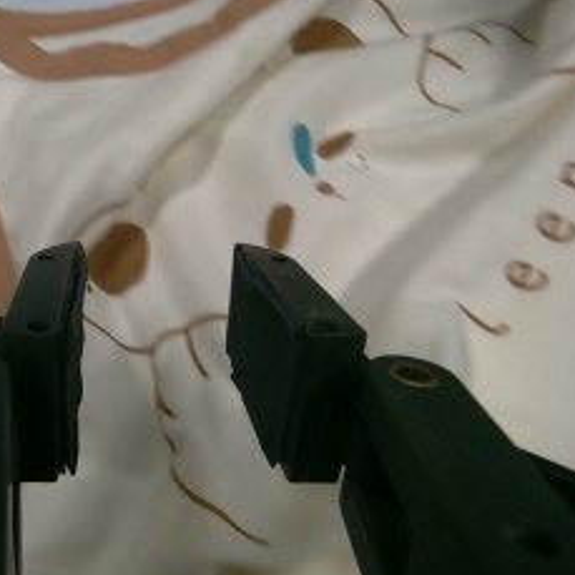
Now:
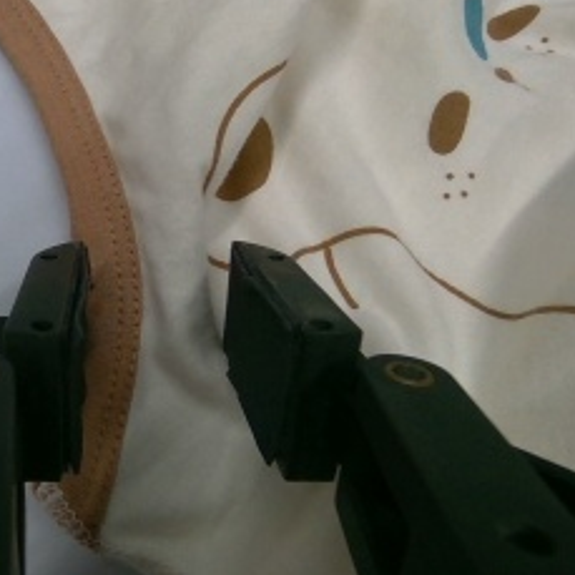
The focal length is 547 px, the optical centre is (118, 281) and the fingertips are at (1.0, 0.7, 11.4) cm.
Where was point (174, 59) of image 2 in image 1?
[56, 185]
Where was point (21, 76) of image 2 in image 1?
out of view
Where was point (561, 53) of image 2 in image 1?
[373, 168]
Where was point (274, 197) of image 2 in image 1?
[149, 289]
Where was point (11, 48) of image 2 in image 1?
out of view
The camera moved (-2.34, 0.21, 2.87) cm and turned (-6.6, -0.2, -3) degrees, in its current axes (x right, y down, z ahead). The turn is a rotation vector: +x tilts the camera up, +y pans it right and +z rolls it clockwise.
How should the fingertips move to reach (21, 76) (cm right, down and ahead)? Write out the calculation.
In image 1: out of view, so can't triangulate
Estimated depth ≈ 13.3 cm
Right of the camera = (x - centre x) * depth / focal length = (21 - 118) * 13.3 / 547 = -2.4 cm
Down from the camera = (y - centre y) * depth / focal length = (76 - 281) * 13.3 / 547 = -5.0 cm
Offset = (right, down, depth) - fingertips = (-2.4, -5.0, 13.3) - (1.0, 0.7, 11.4) = (-3.4, -5.7, 1.9) cm
Between the fingers? no
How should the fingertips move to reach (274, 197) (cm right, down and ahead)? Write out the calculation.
In image 1: (149, 289)
Lens distortion: small
Without the rotation = (149, 289) rotated by (6.6, 0.2, 3) degrees = (152, 228)
Parallax in x = 152 - 274 = -122 px
Pixels from centre = 152 - 118 = 34 px
Depth = (focal length * move right - pixels from centre * move ahead) / parallax = (547 * (-2.34) - 34 * 2.87) / (-122) = (-1279.98 - 97.58) / (-122) = -1377.56 / (-122) = 11.3 cm
Right of the camera = (x - centre x) * depth / focal length = (274 - 118) * 11.3 / 547 = 3.2 cm
Down from the camera = (y - centre y) * depth / focal length = (197 - 281) * 11.3 / 547 = -1.7 cm
Offset = (right, down, depth) - fingertips = (3.2, -1.7, 11.3) - (1.0, 0.7, 11.4) = (2.2, -2.4, -0.1) cm
Between the fingers? no
